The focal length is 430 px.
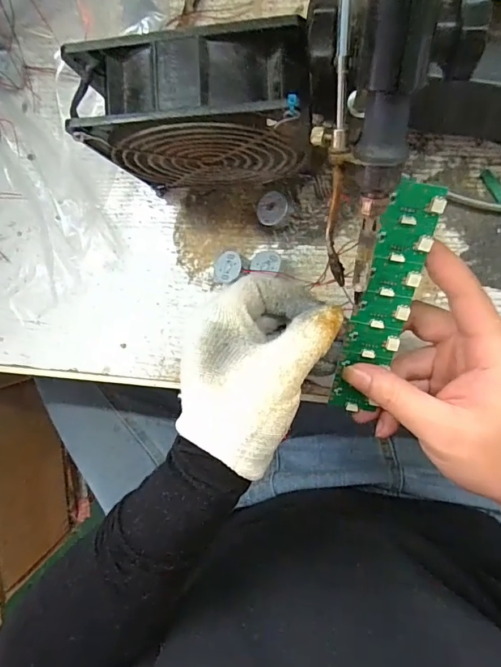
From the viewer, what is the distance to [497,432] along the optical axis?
0.221 metres

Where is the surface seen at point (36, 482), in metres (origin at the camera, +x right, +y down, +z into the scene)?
(-0.303, 0.211, 0.612)

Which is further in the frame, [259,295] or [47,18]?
[47,18]

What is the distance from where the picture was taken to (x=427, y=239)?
223 mm

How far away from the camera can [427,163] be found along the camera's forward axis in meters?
0.301

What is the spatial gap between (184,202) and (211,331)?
0.139 meters

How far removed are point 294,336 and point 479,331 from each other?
96 mm

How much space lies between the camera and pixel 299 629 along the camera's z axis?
292 mm

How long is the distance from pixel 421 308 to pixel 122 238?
22.5 centimetres

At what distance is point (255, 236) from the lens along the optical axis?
32.1 cm

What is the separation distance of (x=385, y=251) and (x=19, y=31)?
0.998 feet

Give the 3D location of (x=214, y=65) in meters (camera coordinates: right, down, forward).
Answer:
(-0.017, -0.125, 0.202)

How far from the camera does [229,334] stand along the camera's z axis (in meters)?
0.234

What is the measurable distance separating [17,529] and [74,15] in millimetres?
595

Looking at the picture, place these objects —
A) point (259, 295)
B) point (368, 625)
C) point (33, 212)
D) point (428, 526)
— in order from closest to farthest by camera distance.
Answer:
1. point (259, 295)
2. point (368, 625)
3. point (33, 212)
4. point (428, 526)

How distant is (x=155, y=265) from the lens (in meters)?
0.334

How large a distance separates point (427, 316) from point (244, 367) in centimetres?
11.7

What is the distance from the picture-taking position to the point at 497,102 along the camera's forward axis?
0.287m

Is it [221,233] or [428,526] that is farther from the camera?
[428,526]

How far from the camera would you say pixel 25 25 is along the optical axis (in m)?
0.308

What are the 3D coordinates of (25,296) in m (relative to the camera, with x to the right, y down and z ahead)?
(-0.182, -0.030, 0.349)

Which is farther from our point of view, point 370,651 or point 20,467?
point 20,467

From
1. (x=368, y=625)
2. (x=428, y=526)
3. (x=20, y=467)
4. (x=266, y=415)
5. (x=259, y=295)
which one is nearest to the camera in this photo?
(x=266, y=415)
